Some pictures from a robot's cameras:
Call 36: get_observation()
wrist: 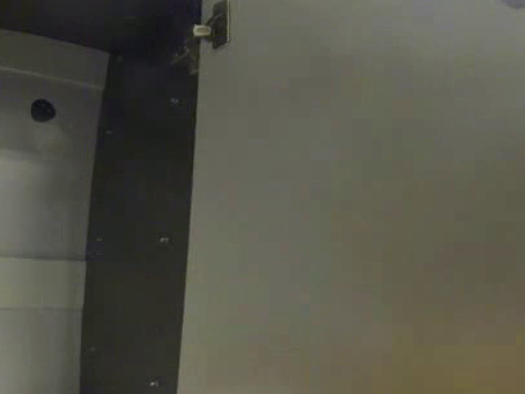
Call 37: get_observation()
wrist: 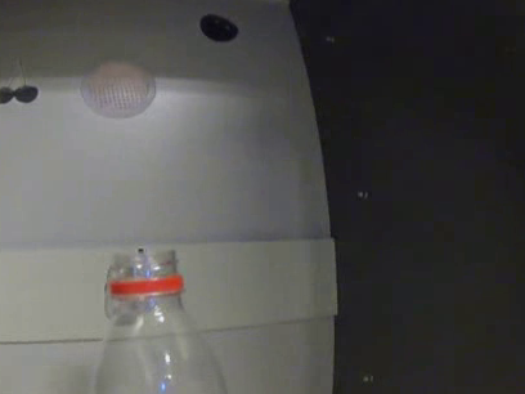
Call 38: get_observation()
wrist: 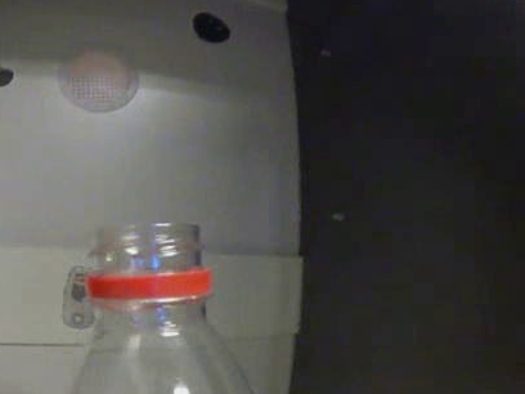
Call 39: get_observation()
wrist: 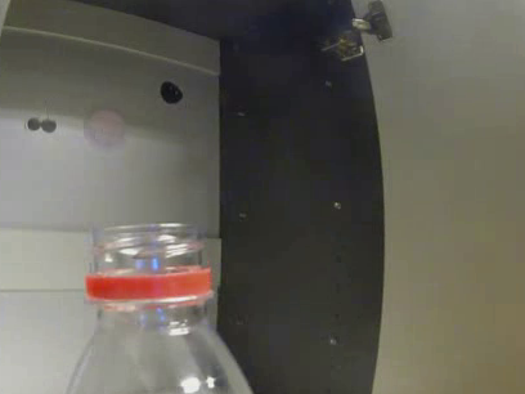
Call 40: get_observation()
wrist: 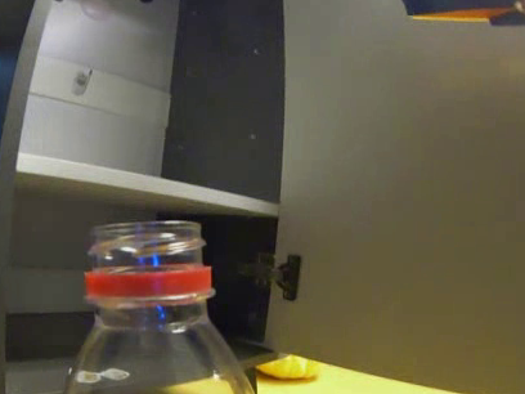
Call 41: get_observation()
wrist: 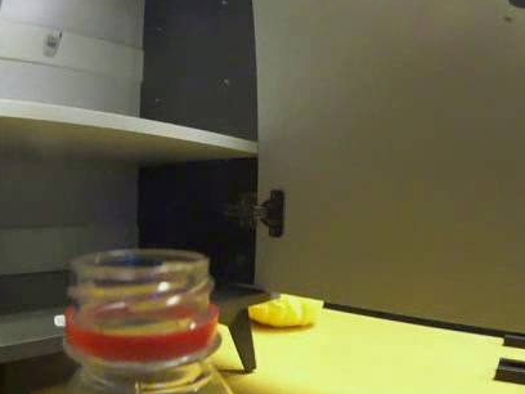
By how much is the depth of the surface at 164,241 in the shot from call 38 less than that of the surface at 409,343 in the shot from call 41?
64.2 cm

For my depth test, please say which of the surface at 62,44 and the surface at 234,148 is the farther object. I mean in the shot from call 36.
The surface at 62,44

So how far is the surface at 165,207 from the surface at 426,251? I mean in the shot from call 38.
18.8 cm

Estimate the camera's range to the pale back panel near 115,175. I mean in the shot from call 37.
30.2 cm

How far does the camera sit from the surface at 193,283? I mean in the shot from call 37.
29.5 cm

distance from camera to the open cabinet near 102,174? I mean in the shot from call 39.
48.8 cm

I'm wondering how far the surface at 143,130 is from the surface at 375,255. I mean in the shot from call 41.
27.9 cm

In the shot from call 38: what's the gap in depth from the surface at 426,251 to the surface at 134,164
5.7 cm

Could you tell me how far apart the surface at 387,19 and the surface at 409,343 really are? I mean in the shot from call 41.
64.4 cm

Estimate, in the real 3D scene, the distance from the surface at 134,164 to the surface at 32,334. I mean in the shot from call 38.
16.0 cm

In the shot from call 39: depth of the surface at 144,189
52.4 cm

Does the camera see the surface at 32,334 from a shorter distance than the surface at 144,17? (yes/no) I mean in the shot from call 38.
Yes

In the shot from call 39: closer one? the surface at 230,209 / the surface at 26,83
The surface at 26,83

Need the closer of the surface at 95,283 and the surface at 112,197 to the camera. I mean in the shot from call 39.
The surface at 95,283

